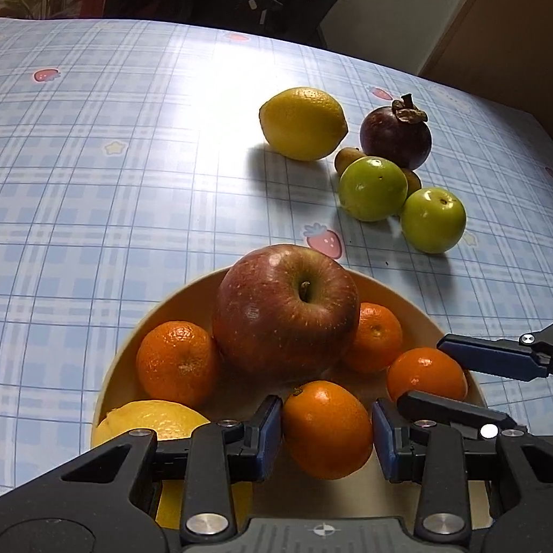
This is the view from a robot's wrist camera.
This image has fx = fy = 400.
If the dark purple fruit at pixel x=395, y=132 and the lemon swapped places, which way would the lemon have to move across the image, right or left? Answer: right
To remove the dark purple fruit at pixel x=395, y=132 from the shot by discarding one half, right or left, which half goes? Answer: right
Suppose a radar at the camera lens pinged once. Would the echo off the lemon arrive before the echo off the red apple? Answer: no
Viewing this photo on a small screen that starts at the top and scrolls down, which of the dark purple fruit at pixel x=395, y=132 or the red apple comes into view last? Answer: the red apple
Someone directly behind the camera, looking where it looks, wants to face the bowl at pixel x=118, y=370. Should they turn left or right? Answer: left
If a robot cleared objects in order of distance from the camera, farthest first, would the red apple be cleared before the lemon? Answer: no
